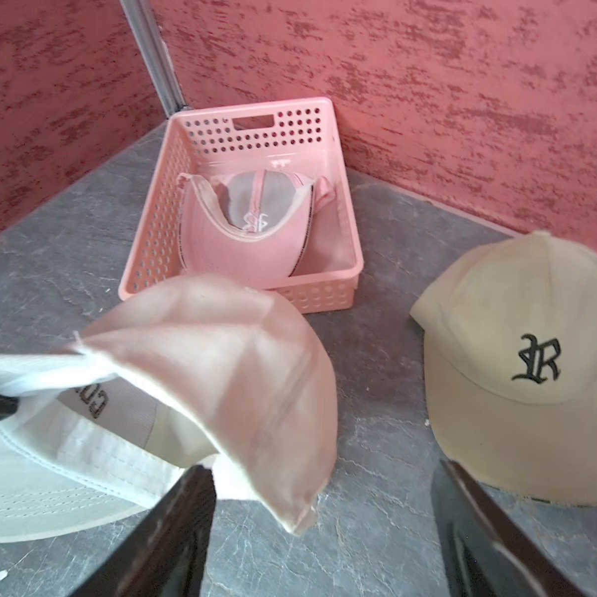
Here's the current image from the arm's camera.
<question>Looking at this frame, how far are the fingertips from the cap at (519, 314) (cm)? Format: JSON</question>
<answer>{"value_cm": 27.9}</answer>
